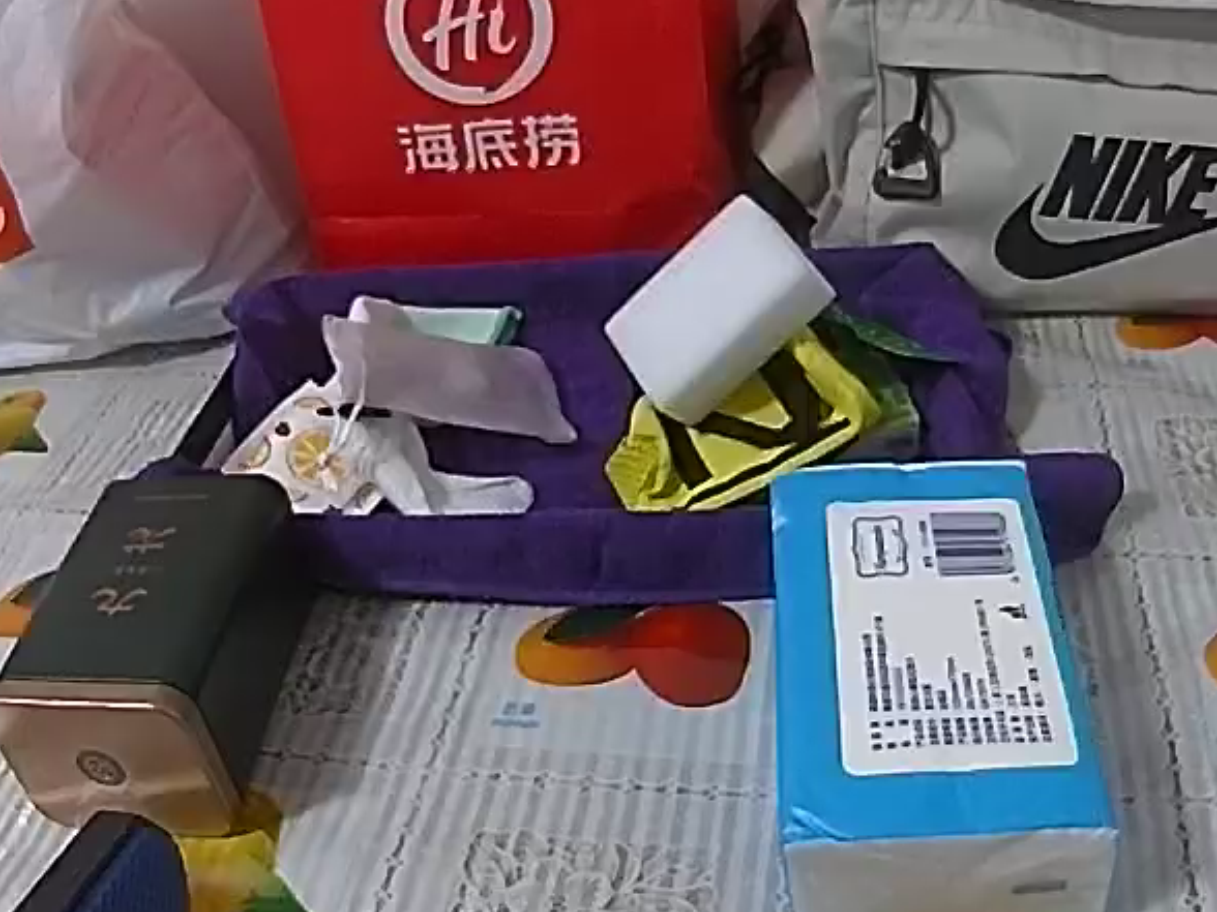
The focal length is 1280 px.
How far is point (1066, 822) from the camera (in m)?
0.313
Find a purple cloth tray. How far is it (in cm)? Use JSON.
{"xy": [561, 555], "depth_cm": 46.2}
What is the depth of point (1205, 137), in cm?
57.1
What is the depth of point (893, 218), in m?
0.614
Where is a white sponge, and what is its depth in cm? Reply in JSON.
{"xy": [733, 294], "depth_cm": 49.0}
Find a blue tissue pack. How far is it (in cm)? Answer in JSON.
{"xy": [940, 788], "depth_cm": 32.3}
